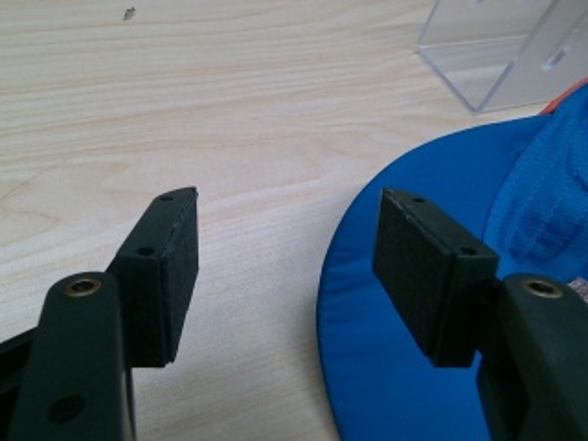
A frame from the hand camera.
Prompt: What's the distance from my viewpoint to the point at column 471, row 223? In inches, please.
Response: 6.2 in.

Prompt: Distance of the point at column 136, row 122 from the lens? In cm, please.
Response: 18.6 cm.

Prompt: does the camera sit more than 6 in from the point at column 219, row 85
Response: Yes.

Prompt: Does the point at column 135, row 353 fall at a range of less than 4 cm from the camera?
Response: No.

